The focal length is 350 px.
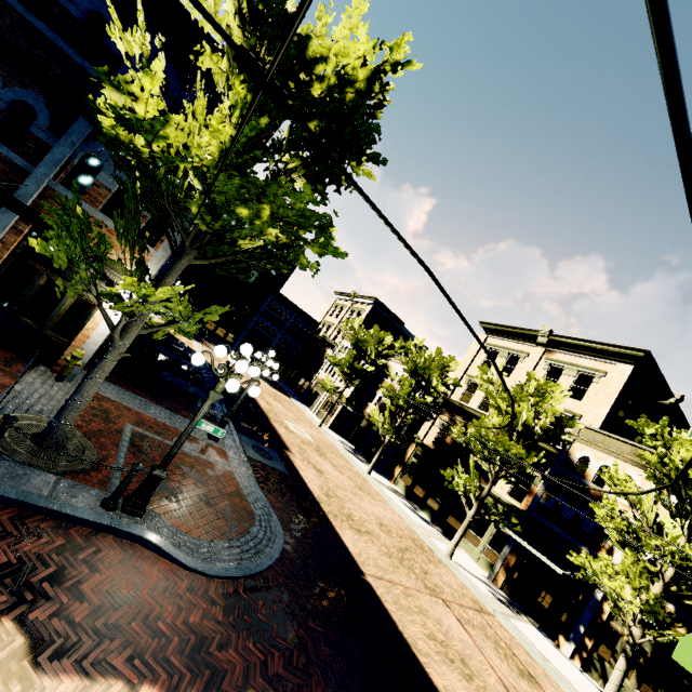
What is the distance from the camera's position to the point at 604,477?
13.4 m

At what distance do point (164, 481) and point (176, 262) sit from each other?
194 inches

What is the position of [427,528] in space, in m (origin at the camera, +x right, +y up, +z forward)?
(4.81, -10.74, 20.39)

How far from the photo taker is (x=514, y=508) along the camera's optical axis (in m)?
17.2

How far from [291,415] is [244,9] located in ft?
81.0

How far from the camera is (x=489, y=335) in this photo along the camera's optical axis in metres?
27.9

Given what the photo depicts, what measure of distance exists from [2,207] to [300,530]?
1120cm

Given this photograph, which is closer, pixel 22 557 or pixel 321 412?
pixel 22 557

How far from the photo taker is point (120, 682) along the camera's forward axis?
3930mm

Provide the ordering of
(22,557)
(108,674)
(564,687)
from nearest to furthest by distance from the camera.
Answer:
(108,674)
(22,557)
(564,687)

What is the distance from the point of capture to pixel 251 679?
4.97 metres

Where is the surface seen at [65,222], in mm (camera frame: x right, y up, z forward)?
(-4568, 2015, 5633)

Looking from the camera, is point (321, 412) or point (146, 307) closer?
point (146, 307)

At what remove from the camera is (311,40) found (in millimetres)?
5449

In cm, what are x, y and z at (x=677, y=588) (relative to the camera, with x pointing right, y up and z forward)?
(1167, -855, 1219)

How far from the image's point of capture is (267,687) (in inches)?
198

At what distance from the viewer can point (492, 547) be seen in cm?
1955

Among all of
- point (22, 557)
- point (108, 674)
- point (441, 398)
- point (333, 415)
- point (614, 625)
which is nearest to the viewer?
point (108, 674)

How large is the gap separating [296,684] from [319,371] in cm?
3525

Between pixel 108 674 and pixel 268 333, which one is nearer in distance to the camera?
pixel 108 674

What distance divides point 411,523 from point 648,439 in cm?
1167

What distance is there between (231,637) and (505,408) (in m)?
15.8

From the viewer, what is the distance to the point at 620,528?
12867 mm
